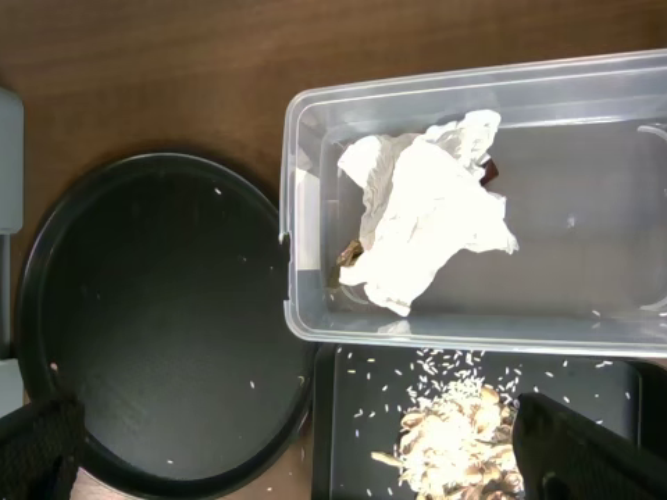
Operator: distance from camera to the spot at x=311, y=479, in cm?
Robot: Close to 43.2 centimetres.
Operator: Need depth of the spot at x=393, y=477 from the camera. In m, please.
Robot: 0.413 metres from the camera.
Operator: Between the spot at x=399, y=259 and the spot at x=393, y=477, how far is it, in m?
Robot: roughly 0.205 metres
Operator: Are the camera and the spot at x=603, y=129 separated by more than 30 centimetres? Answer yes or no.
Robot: yes
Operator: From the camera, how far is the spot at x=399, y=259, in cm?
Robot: Roughly 36.2 centimetres.
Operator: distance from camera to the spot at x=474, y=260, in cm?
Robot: The camera is 40.4 centimetres from the spot at x=474, y=260.
